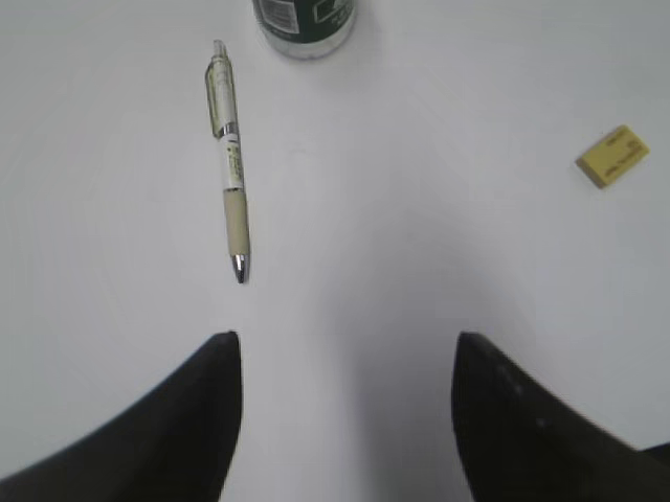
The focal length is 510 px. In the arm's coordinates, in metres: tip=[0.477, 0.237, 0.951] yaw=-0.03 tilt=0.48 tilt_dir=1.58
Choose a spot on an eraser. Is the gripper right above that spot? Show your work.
Eraser: pixel (612, 155)
Going straight down, the gripper lands at: (348, 329)
Gap right in the image ≈ 0.149 m
Gap up in the image ≈ 0.099 m
Image right, in the arm's axes = (cos(yaw), sin(yaw)) = (cos(-0.03), sin(-0.03)) = (1.000, -0.030)
Image up, in the arm's axes = (-sin(yaw), cos(yaw)) = (0.030, 1.000)
Move = gap right * image right + gap up * image up = 0.149 * (1.000, -0.030) + 0.099 * (0.030, 1.000) = (0.152, 0.095) m
New position = tip + move = (0.477, 0.237) + (0.152, 0.095) = (0.629, 0.332) m
Length of the move = sqrt(0.152^2 + 0.095^2) = 0.179 m
Lined up (within 0.02 m)? 0.179 >= 0.02, so no
